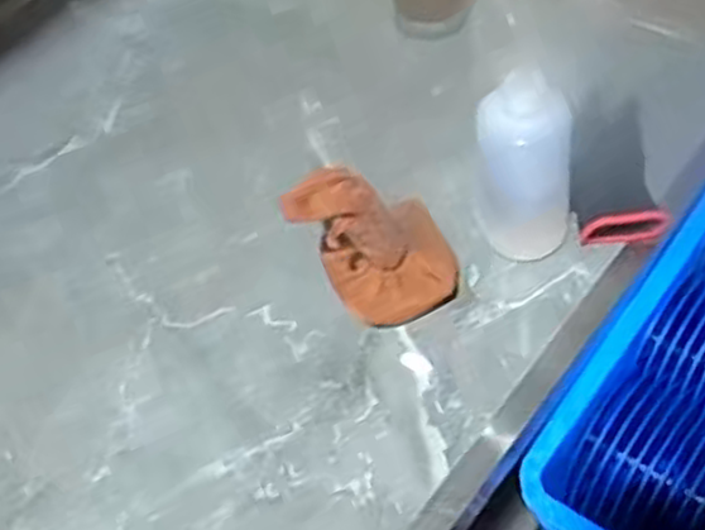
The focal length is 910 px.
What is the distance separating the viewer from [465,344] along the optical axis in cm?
71.6

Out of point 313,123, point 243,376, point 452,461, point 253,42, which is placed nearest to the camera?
point 452,461

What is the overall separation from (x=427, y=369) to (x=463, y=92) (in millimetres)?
336

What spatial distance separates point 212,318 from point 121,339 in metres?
0.07

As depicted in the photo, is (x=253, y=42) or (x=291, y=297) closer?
(x=291, y=297)

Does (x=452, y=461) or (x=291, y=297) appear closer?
(x=452, y=461)

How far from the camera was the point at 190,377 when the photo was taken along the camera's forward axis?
73.5 cm

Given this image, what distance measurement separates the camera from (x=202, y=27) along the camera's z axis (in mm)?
1047

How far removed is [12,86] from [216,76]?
0.771 feet

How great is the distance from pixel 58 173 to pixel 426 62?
0.38 meters

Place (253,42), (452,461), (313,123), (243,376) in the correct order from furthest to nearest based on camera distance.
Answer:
(253,42), (313,123), (243,376), (452,461)

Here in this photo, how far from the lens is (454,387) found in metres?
0.69

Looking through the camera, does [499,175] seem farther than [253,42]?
No

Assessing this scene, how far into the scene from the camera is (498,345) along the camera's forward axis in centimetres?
71.4

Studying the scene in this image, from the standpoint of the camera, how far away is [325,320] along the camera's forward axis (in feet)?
2.47

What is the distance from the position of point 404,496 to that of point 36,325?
1.166 feet

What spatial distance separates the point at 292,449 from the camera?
680 mm

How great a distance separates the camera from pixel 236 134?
913 millimetres

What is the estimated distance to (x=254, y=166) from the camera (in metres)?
0.88

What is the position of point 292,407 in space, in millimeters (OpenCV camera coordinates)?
(-45, 110, 705)

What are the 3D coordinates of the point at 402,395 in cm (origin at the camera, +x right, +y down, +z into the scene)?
(3.8, 9.9, 69.3)

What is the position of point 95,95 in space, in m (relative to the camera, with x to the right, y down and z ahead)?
(-0.263, -0.174, 0.991)

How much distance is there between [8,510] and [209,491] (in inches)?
5.78
